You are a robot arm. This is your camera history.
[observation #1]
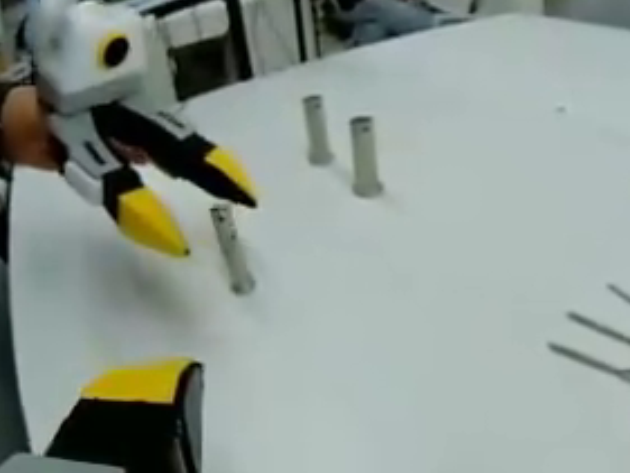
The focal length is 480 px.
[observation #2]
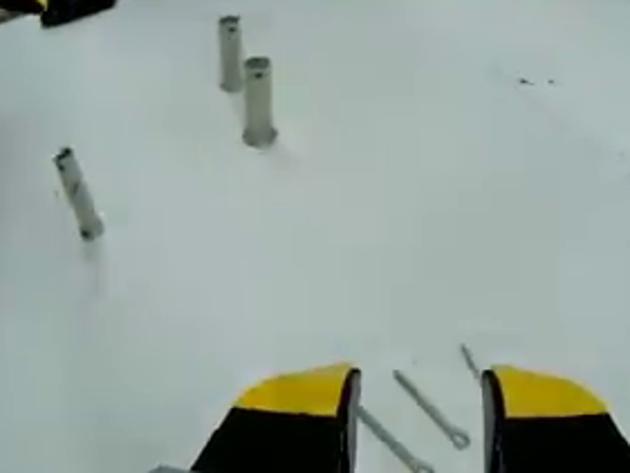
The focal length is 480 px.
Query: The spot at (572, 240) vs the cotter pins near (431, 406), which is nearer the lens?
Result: cotter pins near (431, 406)
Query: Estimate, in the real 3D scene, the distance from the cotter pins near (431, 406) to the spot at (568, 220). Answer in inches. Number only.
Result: 6.8
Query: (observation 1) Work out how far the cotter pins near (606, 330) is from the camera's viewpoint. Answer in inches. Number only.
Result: 8.8
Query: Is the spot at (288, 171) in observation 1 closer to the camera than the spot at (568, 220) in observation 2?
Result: No.
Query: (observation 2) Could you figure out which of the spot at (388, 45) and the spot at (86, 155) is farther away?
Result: spot at (388, 45)
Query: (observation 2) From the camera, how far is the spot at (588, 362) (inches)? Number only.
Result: 8.8
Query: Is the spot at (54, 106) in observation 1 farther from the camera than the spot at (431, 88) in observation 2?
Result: No.
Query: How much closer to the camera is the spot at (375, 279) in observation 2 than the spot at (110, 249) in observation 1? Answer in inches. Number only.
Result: 4.5
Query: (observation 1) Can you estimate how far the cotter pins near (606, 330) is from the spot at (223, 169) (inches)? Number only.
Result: 10.0
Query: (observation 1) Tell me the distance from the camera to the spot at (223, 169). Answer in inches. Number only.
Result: 12.2
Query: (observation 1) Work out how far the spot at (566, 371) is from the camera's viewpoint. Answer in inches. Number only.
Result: 8.3
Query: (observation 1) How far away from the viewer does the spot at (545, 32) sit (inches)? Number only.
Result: 33.8
